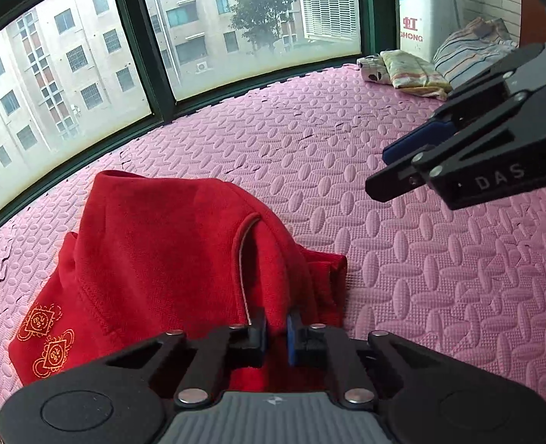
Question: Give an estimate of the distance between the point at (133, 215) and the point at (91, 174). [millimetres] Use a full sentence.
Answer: The vector from the point at (133, 215) to the point at (91, 174) has a length of 369 millimetres.

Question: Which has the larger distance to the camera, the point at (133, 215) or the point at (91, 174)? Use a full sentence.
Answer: Ranking the point at (133, 215) and the point at (91, 174) by depth, the farther comes out as the point at (91, 174).

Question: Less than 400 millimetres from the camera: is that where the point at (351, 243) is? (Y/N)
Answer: Y

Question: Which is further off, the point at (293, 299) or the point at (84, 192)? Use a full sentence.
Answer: In this photo, of the point at (293, 299) and the point at (84, 192), the more distant one is the point at (84, 192).

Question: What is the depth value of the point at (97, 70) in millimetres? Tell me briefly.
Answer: The point at (97, 70) is at a depth of 458 millimetres.

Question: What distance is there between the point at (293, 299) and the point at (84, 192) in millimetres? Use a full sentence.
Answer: The real-world distance between the point at (293, 299) and the point at (84, 192) is approximately 426 millimetres.

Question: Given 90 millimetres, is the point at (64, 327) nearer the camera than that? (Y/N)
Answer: N

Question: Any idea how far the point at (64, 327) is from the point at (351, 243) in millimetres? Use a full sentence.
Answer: The point at (64, 327) and the point at (351, 243) are 279 millimetres apart.

